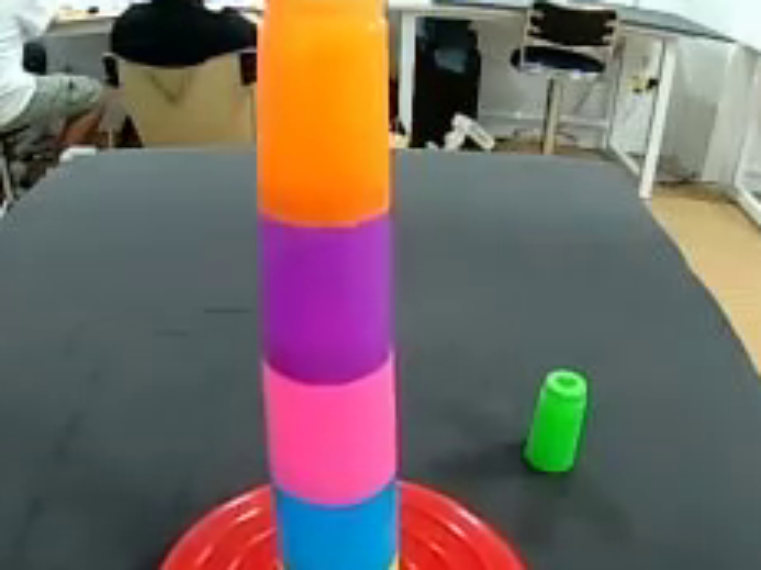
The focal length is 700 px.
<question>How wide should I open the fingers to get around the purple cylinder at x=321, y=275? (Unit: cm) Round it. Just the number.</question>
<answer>3</answer>
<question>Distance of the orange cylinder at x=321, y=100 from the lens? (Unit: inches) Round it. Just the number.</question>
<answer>6</answer>
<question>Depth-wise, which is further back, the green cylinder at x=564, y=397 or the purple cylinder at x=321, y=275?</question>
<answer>green cylinder</answer>
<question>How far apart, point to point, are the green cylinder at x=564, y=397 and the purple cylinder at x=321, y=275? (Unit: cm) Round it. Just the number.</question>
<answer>21</answer>
